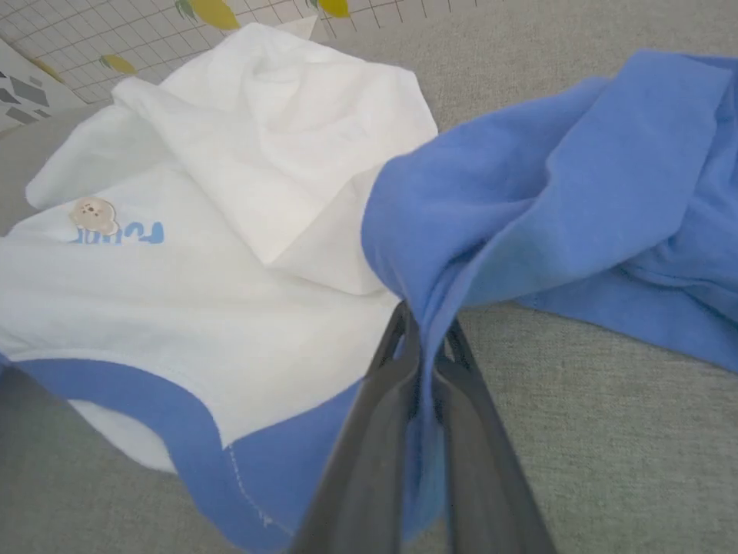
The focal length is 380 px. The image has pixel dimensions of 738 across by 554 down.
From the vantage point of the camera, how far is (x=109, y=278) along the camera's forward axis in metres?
0.218

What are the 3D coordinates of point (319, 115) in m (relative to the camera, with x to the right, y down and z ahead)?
(-0.029, -0.095, 0.226)

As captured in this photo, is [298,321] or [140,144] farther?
[140,144]

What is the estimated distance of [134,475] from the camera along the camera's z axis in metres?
0.172

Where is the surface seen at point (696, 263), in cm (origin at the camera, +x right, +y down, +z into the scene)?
(11.8, -0.5, 12.2)

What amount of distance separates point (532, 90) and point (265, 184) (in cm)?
14.7

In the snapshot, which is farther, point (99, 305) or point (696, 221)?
point (99, 305)

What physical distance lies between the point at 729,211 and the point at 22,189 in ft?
1.645

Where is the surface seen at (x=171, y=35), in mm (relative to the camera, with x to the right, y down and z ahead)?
(-441, -544, 874)

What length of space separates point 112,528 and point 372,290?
149 mm

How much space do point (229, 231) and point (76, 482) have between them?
13.9 cm

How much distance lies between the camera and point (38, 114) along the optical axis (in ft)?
4.009

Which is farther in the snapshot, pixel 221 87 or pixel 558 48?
pixel 221 87

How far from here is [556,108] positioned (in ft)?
0.443

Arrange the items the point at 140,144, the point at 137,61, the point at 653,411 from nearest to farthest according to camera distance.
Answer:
the point at 653,411
the point at 140,144
the point at 137,61

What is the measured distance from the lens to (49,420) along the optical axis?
0.207m

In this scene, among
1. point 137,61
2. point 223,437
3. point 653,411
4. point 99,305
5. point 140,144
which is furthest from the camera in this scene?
point 137,61

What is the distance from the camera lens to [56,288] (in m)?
0.211

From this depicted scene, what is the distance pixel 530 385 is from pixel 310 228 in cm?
11.9

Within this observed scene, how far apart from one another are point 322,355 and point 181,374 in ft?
0.227

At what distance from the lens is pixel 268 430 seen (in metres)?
0.157

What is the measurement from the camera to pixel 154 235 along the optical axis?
23.3 centimetres

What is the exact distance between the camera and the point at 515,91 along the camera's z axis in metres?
0.186
